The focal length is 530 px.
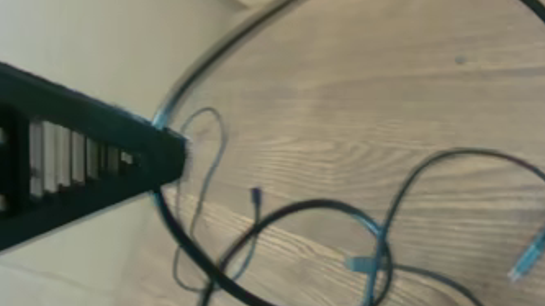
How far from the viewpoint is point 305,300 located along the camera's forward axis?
0.590m

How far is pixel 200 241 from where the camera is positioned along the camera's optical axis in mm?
834

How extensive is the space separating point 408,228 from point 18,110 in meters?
0.414

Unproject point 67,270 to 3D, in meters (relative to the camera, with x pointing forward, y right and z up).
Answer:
(0.987, -0.377, -0.218)

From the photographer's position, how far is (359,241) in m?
0.561

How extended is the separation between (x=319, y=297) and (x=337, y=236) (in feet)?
0.227

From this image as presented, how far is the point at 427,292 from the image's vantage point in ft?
1.534

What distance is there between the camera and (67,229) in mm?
981

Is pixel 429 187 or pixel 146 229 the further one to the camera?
pixel 146 229

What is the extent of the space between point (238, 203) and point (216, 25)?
18.20 inches

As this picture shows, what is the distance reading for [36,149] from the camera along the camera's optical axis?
0.178 metres

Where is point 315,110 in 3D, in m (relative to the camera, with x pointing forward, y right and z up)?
(0.726, 0.059, 0.058)

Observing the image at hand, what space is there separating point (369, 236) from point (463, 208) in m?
0.113

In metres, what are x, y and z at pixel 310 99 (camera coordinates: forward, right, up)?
(0.749, 0.054, 0.075)

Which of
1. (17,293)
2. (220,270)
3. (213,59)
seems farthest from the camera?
(213,59)

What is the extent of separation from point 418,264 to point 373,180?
0.393 feet

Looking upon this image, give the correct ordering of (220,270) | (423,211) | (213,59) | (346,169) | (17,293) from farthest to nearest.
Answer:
(213,59), (17,293), (220,270), (346,169), (423,211)

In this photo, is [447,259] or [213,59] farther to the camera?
[213,59]

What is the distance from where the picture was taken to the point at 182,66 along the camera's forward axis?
107.7cm

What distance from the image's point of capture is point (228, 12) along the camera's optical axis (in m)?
1.111

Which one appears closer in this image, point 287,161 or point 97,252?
point 287,161

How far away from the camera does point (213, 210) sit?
2.755ft

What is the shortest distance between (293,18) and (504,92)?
46.4 cm
